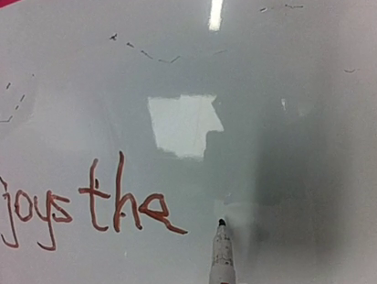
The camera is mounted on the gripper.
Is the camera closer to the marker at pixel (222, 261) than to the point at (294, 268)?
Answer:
yes
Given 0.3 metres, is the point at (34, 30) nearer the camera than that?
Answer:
yes
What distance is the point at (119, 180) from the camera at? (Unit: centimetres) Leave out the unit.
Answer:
16.0
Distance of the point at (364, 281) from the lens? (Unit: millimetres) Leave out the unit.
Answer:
150
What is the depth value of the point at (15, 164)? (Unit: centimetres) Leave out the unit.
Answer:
17.9
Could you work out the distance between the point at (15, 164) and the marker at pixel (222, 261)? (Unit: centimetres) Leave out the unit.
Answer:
14.3
